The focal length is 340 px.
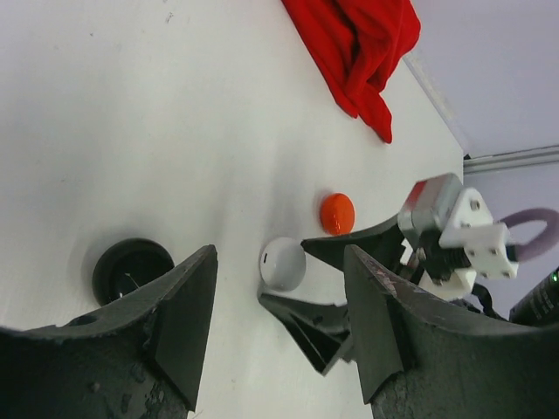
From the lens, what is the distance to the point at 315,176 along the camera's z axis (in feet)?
1.222

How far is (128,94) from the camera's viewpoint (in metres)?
0.223

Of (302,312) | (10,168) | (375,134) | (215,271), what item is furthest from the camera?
(375,134)

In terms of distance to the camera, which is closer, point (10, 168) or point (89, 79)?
point (10, 168)

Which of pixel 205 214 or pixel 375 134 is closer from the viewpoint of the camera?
pixel 205 214

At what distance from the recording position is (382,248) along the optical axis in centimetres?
27.1

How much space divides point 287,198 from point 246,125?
0.081 meters

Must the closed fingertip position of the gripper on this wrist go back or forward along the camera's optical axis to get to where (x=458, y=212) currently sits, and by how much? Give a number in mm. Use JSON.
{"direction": "forward", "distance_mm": 28}

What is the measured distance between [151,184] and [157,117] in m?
0.048

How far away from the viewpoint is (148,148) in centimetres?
23.1

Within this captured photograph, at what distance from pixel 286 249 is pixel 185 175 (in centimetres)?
12.3

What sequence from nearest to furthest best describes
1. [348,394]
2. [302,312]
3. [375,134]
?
[302,312]
[348,394]
[375,134]

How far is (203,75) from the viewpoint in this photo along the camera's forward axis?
10.65 inches

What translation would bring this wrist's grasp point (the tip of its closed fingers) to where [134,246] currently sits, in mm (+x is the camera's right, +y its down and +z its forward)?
(-88, 3, 53)

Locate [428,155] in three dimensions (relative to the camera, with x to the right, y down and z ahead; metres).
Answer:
(0.277, -0.102, 0.656)

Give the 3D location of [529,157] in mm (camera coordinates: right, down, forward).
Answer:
(576, -121, 792)

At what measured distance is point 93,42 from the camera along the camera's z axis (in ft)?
0.685

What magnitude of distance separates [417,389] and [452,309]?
22 millimetres

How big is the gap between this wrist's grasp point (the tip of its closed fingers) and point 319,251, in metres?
0.176

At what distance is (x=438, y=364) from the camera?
0.062 metres

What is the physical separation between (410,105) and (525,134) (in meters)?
0.342

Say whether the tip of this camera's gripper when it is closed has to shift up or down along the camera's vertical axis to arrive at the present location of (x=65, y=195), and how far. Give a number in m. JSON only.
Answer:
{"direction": "up", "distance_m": 0.027}

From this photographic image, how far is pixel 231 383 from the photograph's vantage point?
0.876 ft

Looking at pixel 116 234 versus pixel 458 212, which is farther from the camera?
pixel 116 234

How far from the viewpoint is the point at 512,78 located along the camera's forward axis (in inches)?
23.55

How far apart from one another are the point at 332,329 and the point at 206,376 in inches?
4.03

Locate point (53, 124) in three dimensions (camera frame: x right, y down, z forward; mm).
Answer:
(-130, -48, 190)
